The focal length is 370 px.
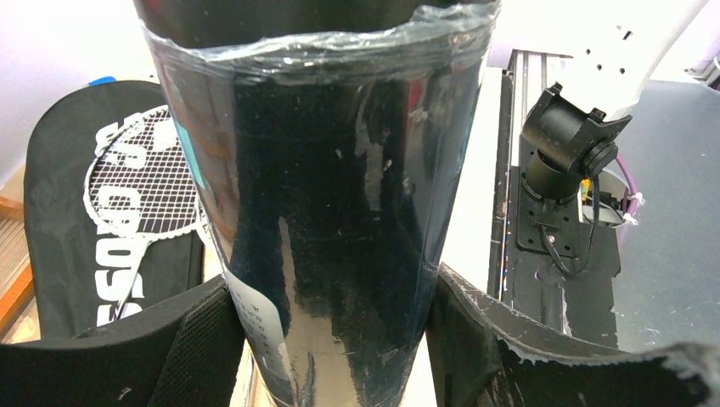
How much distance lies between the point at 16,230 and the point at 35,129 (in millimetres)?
147

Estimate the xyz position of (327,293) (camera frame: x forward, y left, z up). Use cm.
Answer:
(7.5, 0.8, -1.8)

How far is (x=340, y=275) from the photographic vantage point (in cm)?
7.2

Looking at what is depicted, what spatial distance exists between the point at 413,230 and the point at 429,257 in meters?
0.014

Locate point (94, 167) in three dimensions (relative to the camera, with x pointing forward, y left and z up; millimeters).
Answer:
(503, 377, 55)

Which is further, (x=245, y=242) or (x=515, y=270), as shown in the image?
(x=515, y=270)

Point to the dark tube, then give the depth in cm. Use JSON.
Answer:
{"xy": [331, 169], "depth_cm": 5.7}

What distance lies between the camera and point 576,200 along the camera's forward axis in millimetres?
449

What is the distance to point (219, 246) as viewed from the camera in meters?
0.079

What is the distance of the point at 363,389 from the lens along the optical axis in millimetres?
105

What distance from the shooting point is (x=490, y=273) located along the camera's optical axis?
0.418 metres

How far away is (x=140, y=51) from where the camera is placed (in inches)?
28.20

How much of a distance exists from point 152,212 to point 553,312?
0.494 m

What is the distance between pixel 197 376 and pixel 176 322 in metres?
0.021

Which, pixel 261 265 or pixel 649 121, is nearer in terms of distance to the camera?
pixel 261 265

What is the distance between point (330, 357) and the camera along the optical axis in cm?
9.1

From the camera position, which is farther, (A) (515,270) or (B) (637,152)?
(B) (637,152)

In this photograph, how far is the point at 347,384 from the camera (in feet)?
0.331
